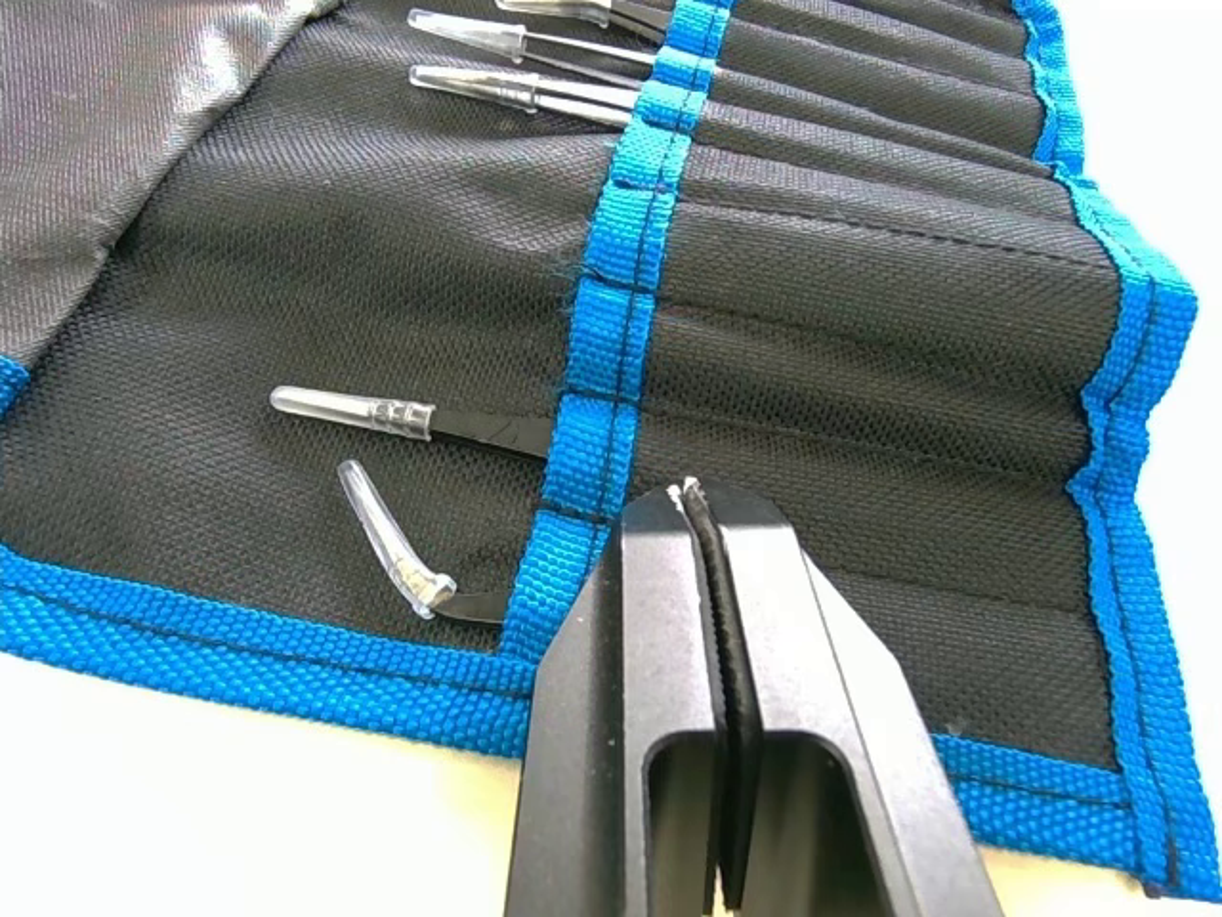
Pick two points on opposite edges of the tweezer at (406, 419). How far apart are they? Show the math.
Physical size: about 4.1 cm
Edges: (271, 402), (549, 439)
Size in the image = sqrt((549 - 271)^2 + (439 - 402)^2) = 280 px
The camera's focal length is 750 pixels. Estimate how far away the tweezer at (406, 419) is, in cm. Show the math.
Depth = focal length * physical size / size in the image = 750 * 4.1 / 280 = 11.0 cm
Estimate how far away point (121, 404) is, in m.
0.108
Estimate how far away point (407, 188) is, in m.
0.121
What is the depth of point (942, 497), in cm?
11.0
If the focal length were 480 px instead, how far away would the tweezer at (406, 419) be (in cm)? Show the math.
Depth = focal length * physical size / size in the image = 480 * 4.1 / 280 = 7.0 cm
